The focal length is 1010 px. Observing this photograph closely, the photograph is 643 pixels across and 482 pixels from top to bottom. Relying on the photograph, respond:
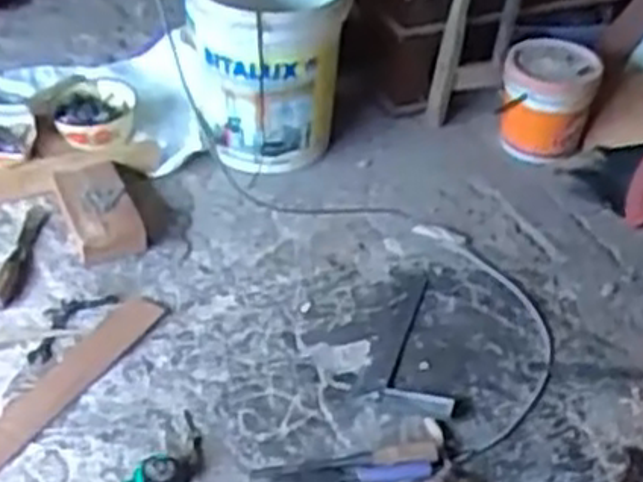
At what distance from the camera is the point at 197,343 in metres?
1.703

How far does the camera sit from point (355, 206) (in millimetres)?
1997

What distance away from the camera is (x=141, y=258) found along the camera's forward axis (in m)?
1.837

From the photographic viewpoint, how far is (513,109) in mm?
2166

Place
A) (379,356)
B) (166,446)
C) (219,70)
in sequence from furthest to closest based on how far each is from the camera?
(219,70) → (379,356) → (166,446)

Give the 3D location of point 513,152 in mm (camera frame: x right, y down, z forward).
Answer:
(413, -189, 2199)

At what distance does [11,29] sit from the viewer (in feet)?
7.140

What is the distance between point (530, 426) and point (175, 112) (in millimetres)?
1030

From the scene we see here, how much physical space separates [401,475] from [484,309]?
1.455 ft

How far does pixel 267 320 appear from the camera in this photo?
5.802 feet

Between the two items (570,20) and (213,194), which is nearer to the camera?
(213,194)

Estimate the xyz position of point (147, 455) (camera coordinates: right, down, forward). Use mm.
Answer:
(-260, 321, 1492)

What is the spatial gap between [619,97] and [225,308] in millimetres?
1082

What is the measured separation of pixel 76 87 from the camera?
2.089 meters

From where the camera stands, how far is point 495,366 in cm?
170.9

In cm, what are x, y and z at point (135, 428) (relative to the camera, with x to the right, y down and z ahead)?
(-28.4, 28.6, 152.9)

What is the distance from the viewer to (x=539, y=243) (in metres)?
2.002

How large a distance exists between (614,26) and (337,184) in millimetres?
895

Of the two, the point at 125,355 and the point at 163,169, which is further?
the point at 163,169

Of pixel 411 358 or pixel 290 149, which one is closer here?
pixel 411 358

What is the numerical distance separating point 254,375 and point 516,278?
22.16 inches

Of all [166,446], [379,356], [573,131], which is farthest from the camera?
[573,131]

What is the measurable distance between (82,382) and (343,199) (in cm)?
67.8
